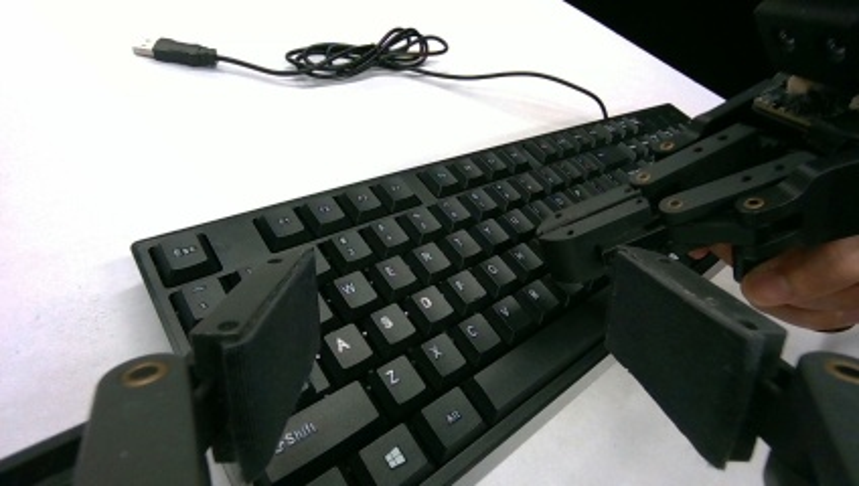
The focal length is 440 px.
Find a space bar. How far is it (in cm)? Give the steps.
Position in the image: (517, 375)
Opposite edges: (528, 341), (552, 376)
Size in pixels = √((552 - 528)² + (376 - 341)²) = 42 px
True size ≈ 1.6 cm
Depth = focal length × true size / size in pixels = 440 × 1.6 / 42 = 16.8 cm
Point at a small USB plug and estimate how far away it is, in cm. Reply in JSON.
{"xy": [169, 51], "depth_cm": 26.6}
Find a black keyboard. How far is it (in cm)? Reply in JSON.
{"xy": [460, 339], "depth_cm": 16.9}
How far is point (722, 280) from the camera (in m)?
0.270
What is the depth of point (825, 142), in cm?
14.0
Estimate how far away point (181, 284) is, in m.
0.155
